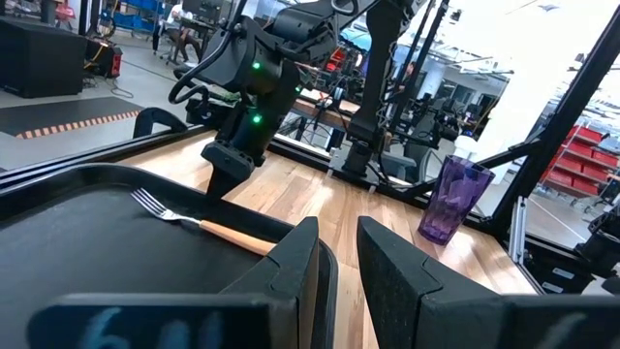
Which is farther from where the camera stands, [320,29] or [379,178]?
[379,178]

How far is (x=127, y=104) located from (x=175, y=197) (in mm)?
3630

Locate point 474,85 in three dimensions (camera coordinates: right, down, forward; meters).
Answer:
(2.401, -1.356, 4.622)

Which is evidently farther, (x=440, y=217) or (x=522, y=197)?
(x=522, y=197)

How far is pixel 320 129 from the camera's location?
2.029 meters

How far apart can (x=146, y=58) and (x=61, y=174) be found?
5.841 m

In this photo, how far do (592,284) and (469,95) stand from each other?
4.527 meters

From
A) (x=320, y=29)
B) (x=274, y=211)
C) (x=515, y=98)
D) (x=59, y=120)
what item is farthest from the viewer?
(x=515, y=98)

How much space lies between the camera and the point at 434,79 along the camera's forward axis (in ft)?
15.621

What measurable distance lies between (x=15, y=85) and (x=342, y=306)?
3660 mm

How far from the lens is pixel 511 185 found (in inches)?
27.78

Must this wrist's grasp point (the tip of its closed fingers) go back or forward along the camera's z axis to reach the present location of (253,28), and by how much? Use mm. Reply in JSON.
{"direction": "forward", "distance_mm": 219}

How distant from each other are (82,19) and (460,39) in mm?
4921

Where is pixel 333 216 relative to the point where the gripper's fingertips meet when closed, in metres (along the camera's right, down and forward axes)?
(0.028, 0.051, 0.449)

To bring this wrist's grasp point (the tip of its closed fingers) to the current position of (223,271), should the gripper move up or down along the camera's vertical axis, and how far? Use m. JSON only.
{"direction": "down", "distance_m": 0.083}

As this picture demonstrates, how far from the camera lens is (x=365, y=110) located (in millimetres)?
679

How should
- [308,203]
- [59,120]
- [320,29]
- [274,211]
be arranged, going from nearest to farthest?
[320,29] < [274,211] < [308,203] < [59,120]

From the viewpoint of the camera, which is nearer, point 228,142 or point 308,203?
point 228,142

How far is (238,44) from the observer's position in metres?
0.321

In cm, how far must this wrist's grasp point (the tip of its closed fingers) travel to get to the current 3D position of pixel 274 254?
4.0

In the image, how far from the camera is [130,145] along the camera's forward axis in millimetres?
519

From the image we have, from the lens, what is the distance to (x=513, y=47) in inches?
169.40

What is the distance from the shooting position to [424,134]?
6.139 feet

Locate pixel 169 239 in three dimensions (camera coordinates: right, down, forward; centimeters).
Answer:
(-16.4, 7.2, 35.8)

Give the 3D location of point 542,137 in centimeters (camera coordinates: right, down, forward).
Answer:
(48.6, -8.4, 65.4)

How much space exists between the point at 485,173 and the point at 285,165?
403 millimetres

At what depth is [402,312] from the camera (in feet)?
0.219
